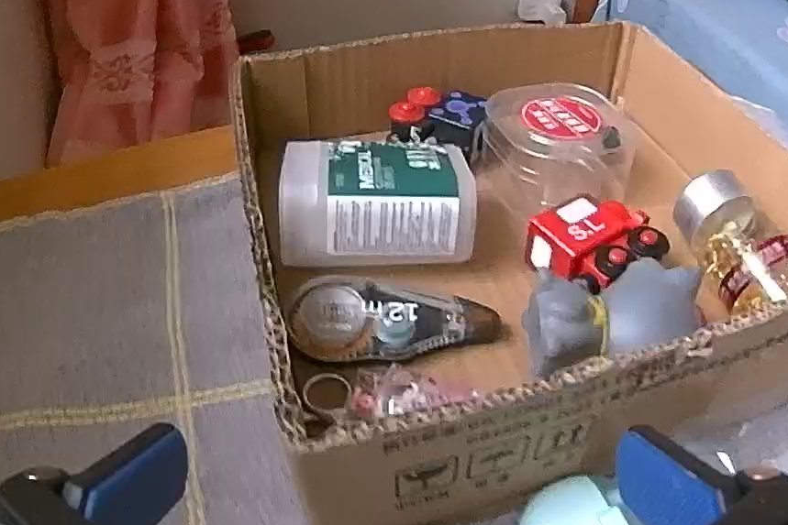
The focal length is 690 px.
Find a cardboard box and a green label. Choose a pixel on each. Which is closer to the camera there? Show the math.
Cardboard box: at (448, 463), depth ≈ 20.3 cm
Green label: at (361, 169), depth ≈ 28.8 cm
Comparison: 20.3 < 28.8
Closer: cardboard box
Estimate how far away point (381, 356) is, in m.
0.27
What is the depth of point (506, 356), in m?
0.28
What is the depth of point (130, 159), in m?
0.40
